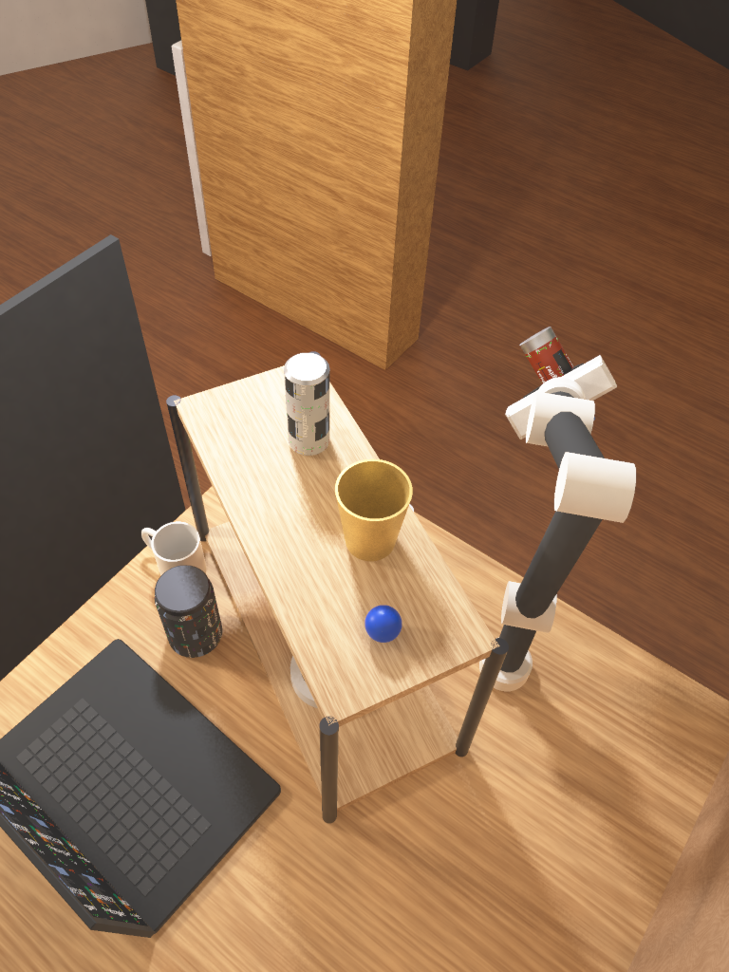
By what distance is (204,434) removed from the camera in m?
1.042

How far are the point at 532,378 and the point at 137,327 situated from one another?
1.303 meters

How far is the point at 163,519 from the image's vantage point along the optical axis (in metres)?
1.993

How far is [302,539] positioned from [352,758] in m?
0.351

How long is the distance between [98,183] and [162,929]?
2.705 meters

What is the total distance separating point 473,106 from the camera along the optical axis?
342.0 cm

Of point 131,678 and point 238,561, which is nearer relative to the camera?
point 131,678

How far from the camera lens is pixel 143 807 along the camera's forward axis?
106.3cm

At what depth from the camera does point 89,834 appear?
1040 millimetres

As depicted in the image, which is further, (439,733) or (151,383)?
(151,383)

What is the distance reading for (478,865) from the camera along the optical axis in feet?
3.431

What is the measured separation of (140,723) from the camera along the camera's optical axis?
113.1 centimetres

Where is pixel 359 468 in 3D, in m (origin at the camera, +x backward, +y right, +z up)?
(-0.900, -0.006, 0.019)

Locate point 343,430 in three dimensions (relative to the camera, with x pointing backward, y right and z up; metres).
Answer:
(-1.054, -0.028, 0.072)

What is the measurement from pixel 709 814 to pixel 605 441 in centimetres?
140.9

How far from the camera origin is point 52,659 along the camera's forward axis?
3.928ft

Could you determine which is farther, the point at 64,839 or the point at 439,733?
the point at 439,733
